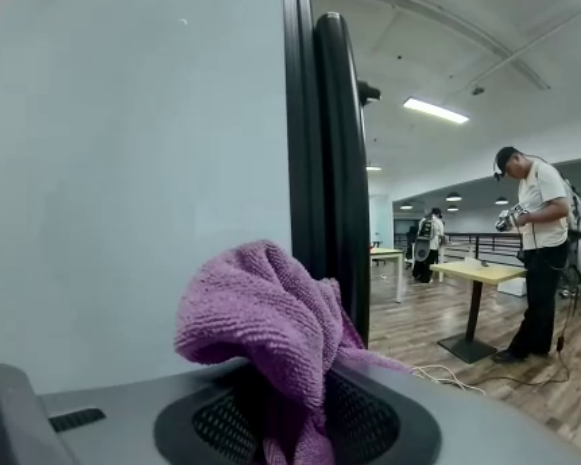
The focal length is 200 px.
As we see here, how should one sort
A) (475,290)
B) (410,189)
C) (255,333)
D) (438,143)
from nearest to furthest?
(255,333) → (475,290) → (438,143) → (410,189)

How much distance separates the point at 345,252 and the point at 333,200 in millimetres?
29

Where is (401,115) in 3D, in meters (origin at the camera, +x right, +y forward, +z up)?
(2.218, 3.666, 2.485)

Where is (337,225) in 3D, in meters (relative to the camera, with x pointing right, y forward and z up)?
(0.025, 0.109, 0.004)

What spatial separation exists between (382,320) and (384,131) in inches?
165.28

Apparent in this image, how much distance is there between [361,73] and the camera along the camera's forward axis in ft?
9.19

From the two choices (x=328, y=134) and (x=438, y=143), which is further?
(x=438, y=143)

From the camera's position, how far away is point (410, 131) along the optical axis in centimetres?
394.3

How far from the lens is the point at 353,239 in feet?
0.35

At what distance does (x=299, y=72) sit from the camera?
0.11 metres

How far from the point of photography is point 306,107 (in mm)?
111

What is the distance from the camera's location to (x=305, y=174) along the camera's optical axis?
11.2 cm

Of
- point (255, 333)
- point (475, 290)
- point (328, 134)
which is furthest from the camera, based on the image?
point (475, 290)

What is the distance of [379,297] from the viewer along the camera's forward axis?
304.6 cm

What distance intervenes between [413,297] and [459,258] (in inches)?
77.82

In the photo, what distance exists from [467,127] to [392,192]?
217.3 cm

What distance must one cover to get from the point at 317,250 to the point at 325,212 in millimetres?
21

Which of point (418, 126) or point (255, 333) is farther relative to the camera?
point (418, 126)

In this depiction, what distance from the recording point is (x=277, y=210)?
0.381 ft

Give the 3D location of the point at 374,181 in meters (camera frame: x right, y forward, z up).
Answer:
(2.051, 4.832, 1.310)

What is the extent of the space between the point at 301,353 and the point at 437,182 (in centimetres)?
507.4

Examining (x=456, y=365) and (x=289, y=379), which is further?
(x=456, y=365)

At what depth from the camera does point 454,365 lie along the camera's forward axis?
1094 mm
